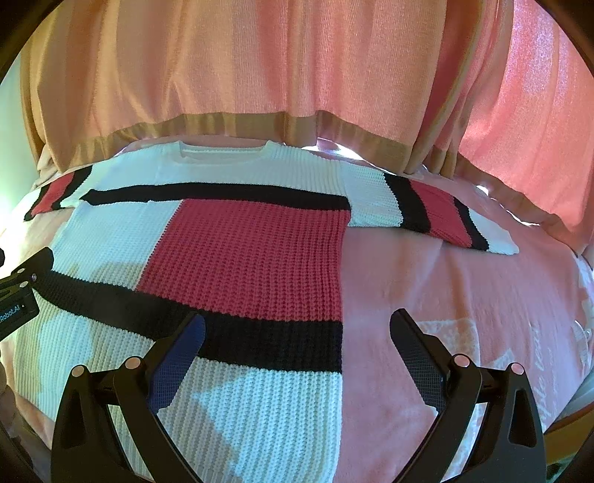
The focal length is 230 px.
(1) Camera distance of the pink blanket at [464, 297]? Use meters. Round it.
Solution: 0.23
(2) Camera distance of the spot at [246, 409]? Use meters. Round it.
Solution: 0.14
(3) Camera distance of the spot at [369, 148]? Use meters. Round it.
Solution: 0.41
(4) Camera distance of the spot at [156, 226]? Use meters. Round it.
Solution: 0.26
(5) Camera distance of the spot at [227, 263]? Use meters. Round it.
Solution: 0.23
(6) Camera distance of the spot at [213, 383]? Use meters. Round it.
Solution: 0.15
